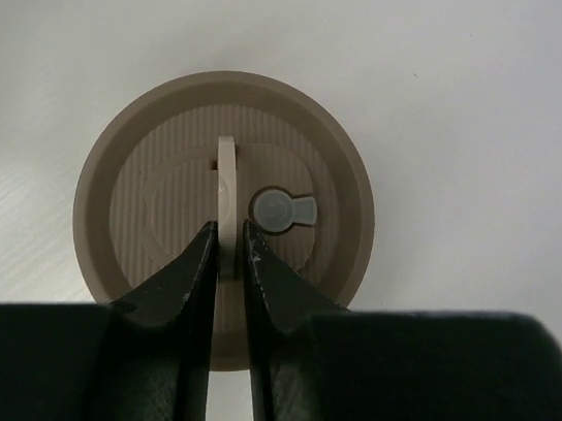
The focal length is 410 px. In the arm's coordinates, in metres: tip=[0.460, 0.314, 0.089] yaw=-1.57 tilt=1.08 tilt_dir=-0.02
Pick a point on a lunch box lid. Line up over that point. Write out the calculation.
Lunch box lid: pixel (326, 148)
Where the gripper would land: (228, 231)
Offset right in the picture: about 0.039 m
Offset up in the picture: about 0.034 m
Picture right, in the arm's axes = (cos(yaw), sin(yaw)) = (cos(-1.57), sin(-1.57)) = (0.001, -1.000)
Picture up, in the arm's axes = (-sin(yaw), cos(yaw)) = (1.000, 0.001)
Move = offset right * picture right + offset up * picture up = 0.039 * (0.001, -1.000) + 0.034 * (1.000, 0.001) = (0.034, -0.039) m
Goal = tip + move = (0.460, 0.314) + (0.034, -0.039) = (0.494, 0.275) m
Distance to move = sqrt(0.034^2 + (-0.039)^2) = 0.052 m
Lined up already (within 0.02 m)? 0.052 >= 0.02, so no
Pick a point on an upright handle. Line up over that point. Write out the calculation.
Upright handle: pixel (226, 168)
Where the gripper would land: (228, 231)
Offset right in the picture: about -0.001 m
Offset up in the picture: about 0.020 m
Picture right, in the arm's axes = (cos(yaw), sin(yaw)) = (cos(-1.57), sin(-1.57)) = (0.001, -1.000)
Picture up, in the arm's axes = (-sin(yaw), cos(yaw)) = (1.000, 0.001)
Move = offset right * picture right + offset up * picture up = -0.001 * (0.001, -1.000) + 0.020 * (1.000, 0.001) = (0.020, 0.001) m
Goal = tip + move = (0.460, 0.314) + (0.020, 0.001) = (0.480, 0.315) m
Distance to move = sqrt(0.020^2 + 0.001^2) = 0.02002 m
Lined up already (within 0.02 m)? 0.02002 >= 0.02, so no
